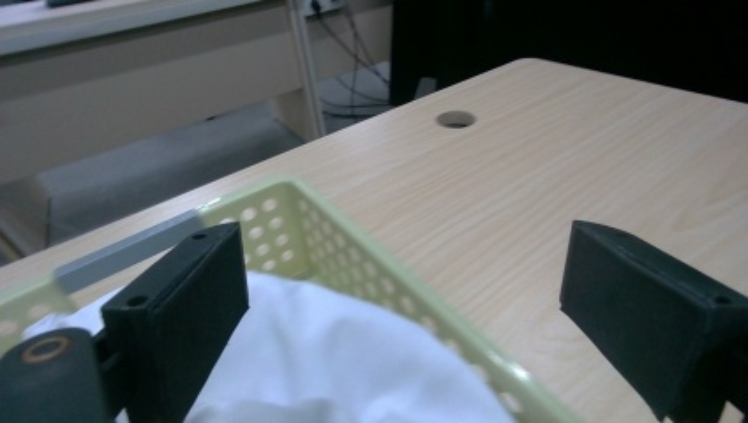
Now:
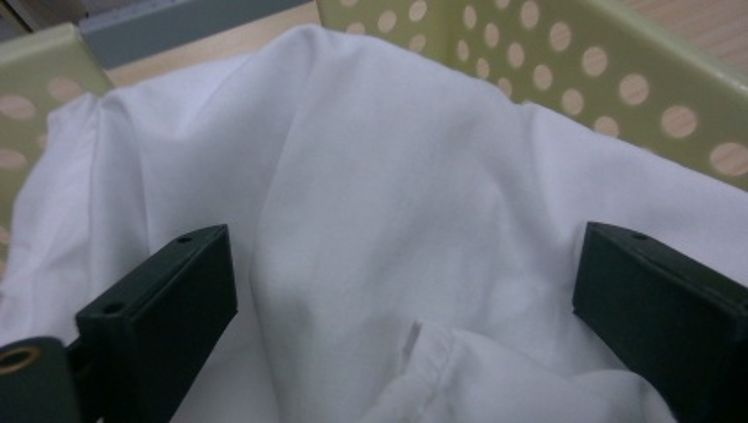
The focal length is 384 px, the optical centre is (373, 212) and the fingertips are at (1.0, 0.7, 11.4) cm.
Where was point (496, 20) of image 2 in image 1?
[328, 240]
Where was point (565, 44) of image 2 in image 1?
[357, 257]
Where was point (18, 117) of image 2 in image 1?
[5, 334]
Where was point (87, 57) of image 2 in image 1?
[57, 289]
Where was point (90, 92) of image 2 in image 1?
[54, 311]
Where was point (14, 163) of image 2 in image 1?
out of view
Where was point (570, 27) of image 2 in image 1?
[355, 250]
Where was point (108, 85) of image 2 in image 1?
[68, 305]
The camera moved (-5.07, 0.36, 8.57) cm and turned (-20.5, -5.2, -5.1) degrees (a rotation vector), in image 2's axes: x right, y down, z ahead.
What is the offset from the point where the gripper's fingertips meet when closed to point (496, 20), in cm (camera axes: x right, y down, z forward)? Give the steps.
In image 1: (328, 240)
Lens distortion: small
With the camera's turn undone = (328, 240) rotated by (20.5, 5.2, 5.1) degrees = (366, 97)
Parallax in x = 366 - 496 = -130 px
Pixels from centre = 366 - 373 = -7 px
Depth = (focal length * move right - pixels from centre * move ahead) / parallax = (384 * (-5.07) - (-7) * 8.57) / (-130) = (-1946.88 - (-59.99)) / (-130) = -1886.89 / (-130) = 14.5 cm
Right of the camera = (x - centre x) * depth / focal length = (496 - 373) * 14.5 / 384 = 4.6 cm
Down from the camera = (y - centre y) * depth / focal length = (20 - 212) * 14.5 / 384 = -7.2 cm
Offset = (right, down, depth) - fingertips = (4.6, -7.2, 14.5) - (1.0, 0.7, 11.4) = (3.6, -7.9, 3.1) cm
Between the fingers? no
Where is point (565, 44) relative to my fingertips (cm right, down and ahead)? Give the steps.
In image 1: (357, 257)
Lens distortion: small
With the camera's turn undone = (357, 257) rotated by (20.5, 5.2, 5.1) degrees = (394, 118)
Parallax in x = 394 - 565 = -171 px
Pixels from centre = 394 - 373 = 21 px
Depth = (focal length * move right - pixels from centre * move ahead) / parallax = (384 * (-5.07) - 21 * 8.57) / (-171) = (-1946.88 - 179.97) / (-171) = -2126.85 / (-171) = 12.4 cm
Right of the camera = (x - centre x) * depth / focal length = (565 - 373) * 12.4 / 384 = 6.2 cm
Down from the camera = (y - centre y) * depth / focal length = (44 - 212) * 12.4 / 384 = -5.4 cm
Offset = (right, down, depth) - fingertips = (6.2, -5.4, 12.4) - (1.0, 0.7, 11.4) = (5.2, -6.1, 1.0) cm
Between the fingers? no
